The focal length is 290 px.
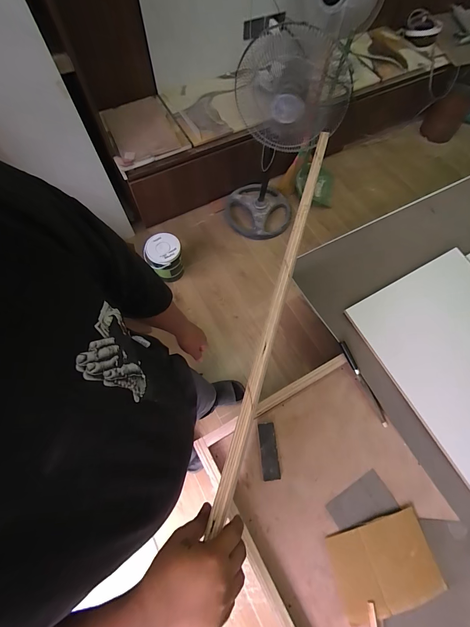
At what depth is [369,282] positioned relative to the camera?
1.13 meters

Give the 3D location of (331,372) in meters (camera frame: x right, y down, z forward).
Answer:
(0.354, 0.218, 1.054)

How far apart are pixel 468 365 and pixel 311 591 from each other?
913 mm

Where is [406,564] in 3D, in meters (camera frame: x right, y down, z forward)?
(0.489, 0.715, 0.819)

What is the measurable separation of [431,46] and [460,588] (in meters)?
2.63

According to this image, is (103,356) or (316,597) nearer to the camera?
(103,356)

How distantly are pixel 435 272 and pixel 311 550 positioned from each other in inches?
42.12

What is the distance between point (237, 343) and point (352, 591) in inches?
37.36

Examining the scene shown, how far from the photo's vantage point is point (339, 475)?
93.3 centimetres

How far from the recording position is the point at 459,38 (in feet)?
5.60

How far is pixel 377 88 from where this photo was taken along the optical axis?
158.1 cm

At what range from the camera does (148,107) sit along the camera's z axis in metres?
1.40

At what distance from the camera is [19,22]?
33.74 inches

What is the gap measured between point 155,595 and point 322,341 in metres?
1.32

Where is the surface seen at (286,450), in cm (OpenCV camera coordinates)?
(17.1, 45.7, 96.0)

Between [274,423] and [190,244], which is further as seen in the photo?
[190,244]

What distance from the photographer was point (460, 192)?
4.477 feet

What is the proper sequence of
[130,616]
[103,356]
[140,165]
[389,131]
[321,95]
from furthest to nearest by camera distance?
[389,131], [321,95], [140,165], [130,616], [103,356]

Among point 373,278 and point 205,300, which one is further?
point 205,300

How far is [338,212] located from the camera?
1.71 meters

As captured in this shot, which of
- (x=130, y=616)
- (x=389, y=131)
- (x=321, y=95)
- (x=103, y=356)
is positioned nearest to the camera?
(x=103, y=356)

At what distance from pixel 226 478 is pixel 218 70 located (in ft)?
6.18

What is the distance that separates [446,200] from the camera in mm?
1337
